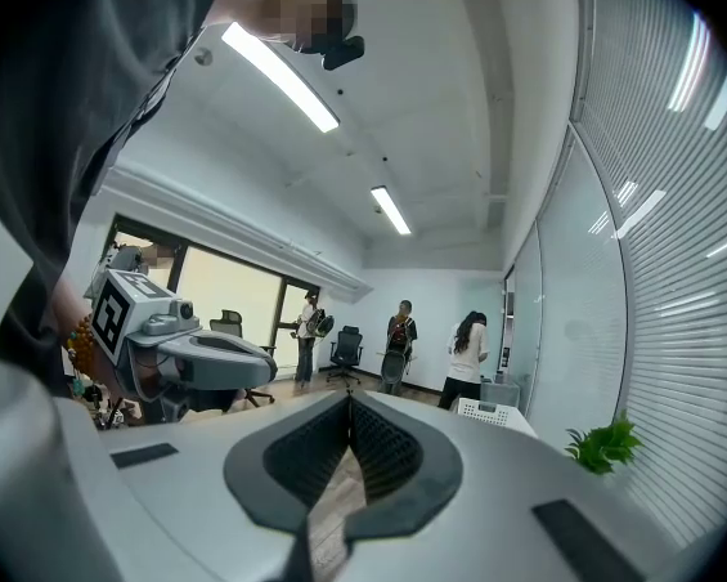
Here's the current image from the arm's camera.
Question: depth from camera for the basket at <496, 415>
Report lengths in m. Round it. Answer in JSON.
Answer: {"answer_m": 0.7}

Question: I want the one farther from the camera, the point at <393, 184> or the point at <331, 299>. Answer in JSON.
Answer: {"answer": "point at <331, 299>"}

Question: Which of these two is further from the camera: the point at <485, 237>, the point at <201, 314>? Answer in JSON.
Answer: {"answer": "point at <485, 237>"}

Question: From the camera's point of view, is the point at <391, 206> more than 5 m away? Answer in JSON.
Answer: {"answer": false}

